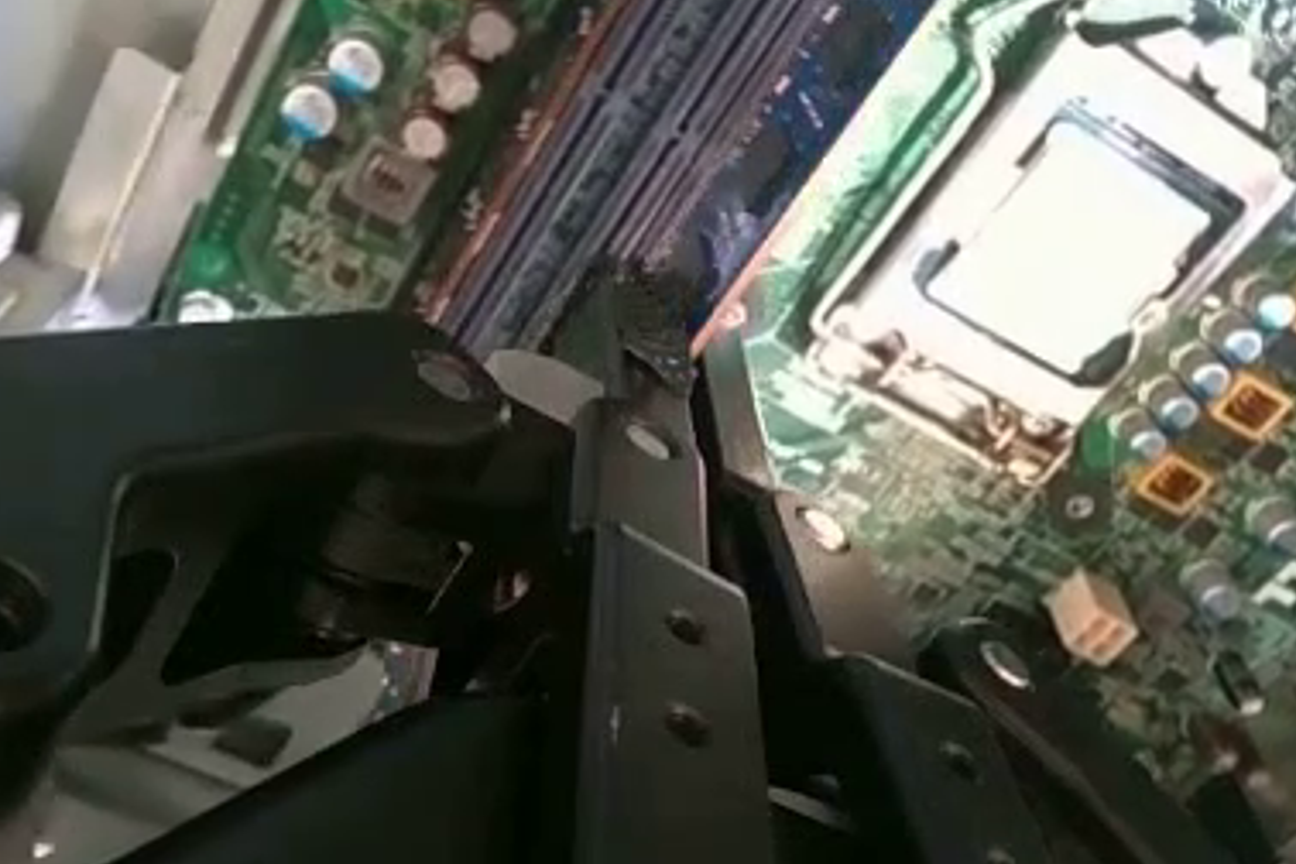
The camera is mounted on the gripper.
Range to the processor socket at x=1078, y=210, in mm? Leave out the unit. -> 206
